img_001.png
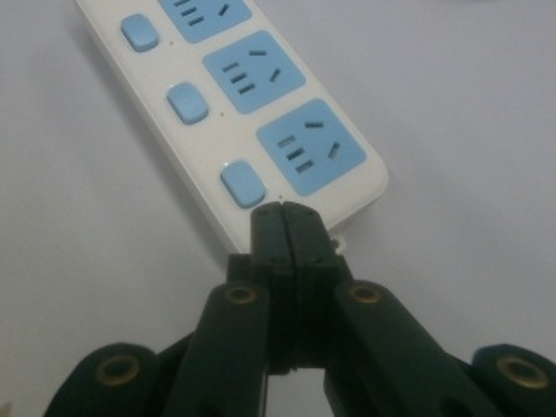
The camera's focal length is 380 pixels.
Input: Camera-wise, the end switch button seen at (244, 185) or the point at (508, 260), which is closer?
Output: the end switch button seen at (244, 185)
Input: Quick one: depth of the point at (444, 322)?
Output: approximately 17.1 cm
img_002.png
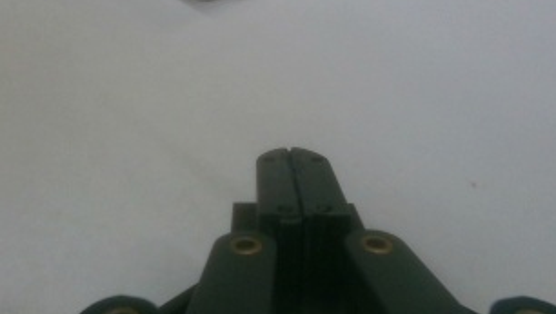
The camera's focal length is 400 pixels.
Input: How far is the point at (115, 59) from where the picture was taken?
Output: approximately 21.3 cm
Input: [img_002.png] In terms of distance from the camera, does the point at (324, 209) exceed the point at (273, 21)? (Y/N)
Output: N
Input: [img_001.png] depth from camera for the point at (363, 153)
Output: approximately 15.7 cm
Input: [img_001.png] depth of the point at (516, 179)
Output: approximately 19.9 cm
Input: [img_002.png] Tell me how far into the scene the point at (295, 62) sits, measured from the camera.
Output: approximately 22.8 cm
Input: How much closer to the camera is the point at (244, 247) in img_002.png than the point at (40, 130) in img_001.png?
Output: 9.7 cm
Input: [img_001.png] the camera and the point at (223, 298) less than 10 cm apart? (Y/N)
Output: Y
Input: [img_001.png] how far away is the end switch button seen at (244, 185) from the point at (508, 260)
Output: approximately 13.1 cm
